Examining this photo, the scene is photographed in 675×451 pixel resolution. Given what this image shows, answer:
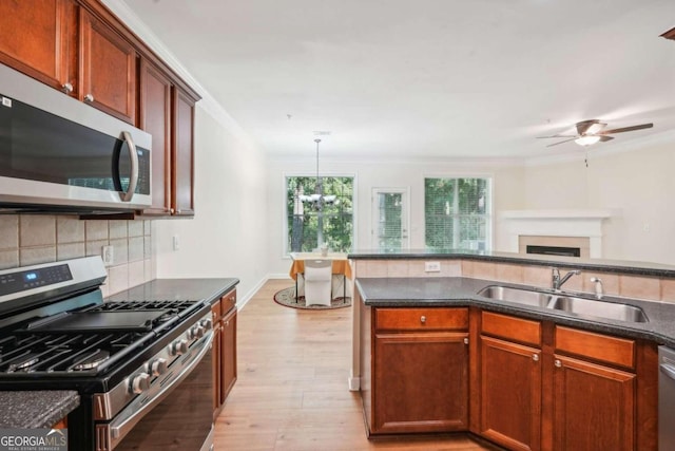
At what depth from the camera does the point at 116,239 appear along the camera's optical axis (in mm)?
1971

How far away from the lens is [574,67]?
2.76 meters

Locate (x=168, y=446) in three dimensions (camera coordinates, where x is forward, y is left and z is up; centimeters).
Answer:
(125, 66, -86)

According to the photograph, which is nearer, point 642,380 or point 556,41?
point 642,380

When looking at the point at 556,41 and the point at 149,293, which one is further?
the point at 556,41

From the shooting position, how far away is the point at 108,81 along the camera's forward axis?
1484 millimetres

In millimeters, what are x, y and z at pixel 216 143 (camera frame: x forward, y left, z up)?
(3783, 1436, 978)

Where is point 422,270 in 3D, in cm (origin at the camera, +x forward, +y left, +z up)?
(250, -67, -36)

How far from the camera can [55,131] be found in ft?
3.61

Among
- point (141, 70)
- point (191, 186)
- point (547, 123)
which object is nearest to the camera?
point (141, 70)

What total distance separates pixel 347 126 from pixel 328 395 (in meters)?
3.43

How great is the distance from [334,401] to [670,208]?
5.79 meters

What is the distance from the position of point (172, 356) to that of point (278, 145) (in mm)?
4878

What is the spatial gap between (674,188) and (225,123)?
649 centimetres

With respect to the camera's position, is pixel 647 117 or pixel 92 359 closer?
pixel 92 359

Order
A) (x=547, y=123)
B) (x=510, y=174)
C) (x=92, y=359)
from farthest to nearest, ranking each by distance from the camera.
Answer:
(x=510, y=174), (x=547, y=123), (x=92, y=359)

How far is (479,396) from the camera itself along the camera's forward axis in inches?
73.1

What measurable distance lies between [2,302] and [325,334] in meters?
2.92

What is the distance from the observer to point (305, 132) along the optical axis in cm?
487

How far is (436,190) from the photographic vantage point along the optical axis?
23.3 feet

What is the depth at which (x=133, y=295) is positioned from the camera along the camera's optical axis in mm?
1924

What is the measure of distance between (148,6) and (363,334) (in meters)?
2.55

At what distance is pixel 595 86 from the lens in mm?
3141
